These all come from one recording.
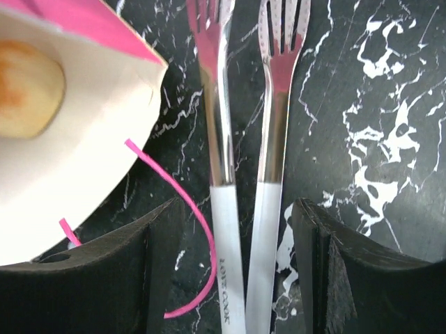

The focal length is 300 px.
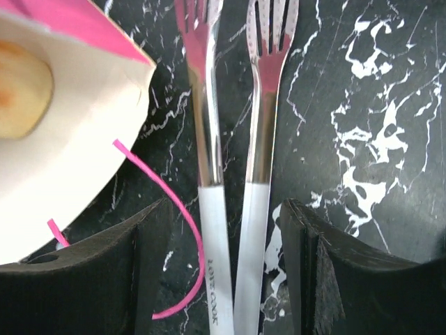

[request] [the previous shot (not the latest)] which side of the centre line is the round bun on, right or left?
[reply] left
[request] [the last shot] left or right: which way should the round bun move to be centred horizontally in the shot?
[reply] right
